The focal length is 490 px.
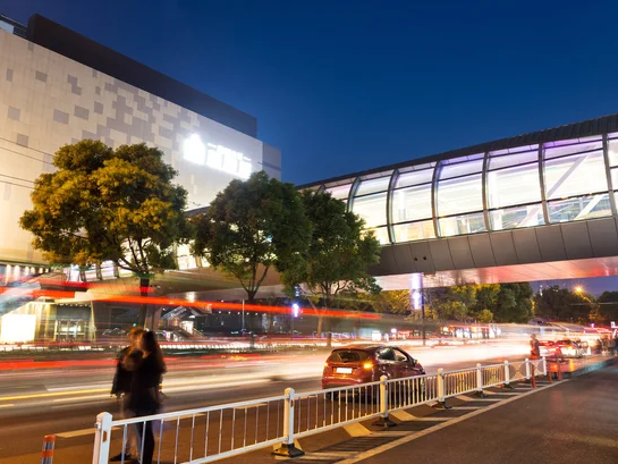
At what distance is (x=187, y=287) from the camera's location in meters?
44.2

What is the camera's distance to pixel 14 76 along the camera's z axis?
46.9 metres

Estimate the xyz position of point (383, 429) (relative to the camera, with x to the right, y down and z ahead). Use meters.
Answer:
(1.41, 3.73, 9.34)

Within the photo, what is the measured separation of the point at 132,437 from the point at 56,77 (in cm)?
5271

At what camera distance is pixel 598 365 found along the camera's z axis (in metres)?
24.2

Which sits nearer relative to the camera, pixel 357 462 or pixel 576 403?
pixel 357 462

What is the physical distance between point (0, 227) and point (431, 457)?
1876 inches

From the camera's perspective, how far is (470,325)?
2401 inches

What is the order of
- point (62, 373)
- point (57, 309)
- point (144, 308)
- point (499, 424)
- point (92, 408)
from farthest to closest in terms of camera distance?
1. point (57, 309)
2. point (144, 308)
3. point (62, 373)
4. point (92, 408)
5. point (499, 424)

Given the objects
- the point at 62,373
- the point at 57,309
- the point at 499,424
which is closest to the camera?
the point at 499,424

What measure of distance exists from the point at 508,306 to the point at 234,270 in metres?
52.2

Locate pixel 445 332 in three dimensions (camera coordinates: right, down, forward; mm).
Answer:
(16733, 12403, 60715)

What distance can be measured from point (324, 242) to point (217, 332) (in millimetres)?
54307

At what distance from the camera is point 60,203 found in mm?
20624

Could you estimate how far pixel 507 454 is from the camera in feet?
24.0

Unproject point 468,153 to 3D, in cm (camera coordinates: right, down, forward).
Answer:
(928, -454, 2865)

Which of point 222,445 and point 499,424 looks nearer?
point 222,445

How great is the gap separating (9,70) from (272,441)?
2023 inches

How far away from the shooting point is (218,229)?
1015 inches

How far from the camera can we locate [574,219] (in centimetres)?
2354

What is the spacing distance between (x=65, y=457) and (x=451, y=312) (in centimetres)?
5127

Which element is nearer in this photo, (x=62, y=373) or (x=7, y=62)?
(x=62, y=373)

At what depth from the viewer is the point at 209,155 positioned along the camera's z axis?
220ft
